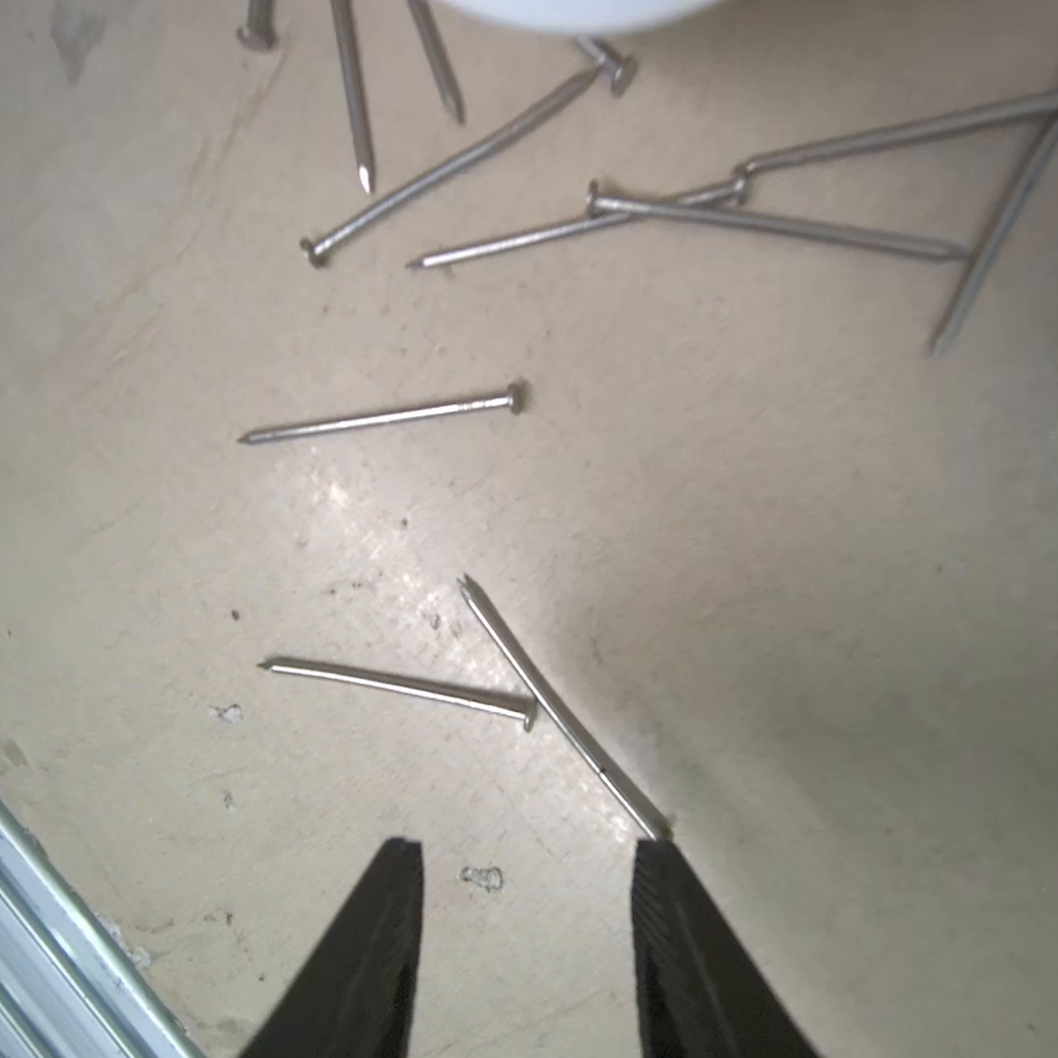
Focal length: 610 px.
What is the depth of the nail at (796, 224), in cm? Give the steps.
Real size ≈ 7.5 cm
Opposite edges: (588, 196), (966, 248)
Size in the image = √((966 - 588)² + (248 - 196)²) = 382 px
Distance from the camera = focal length × real size / size in the image = 610 × 7.5 / 382 = 12.0 cm
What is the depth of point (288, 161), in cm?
14.7
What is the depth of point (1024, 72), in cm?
11.4
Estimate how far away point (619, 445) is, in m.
0.137
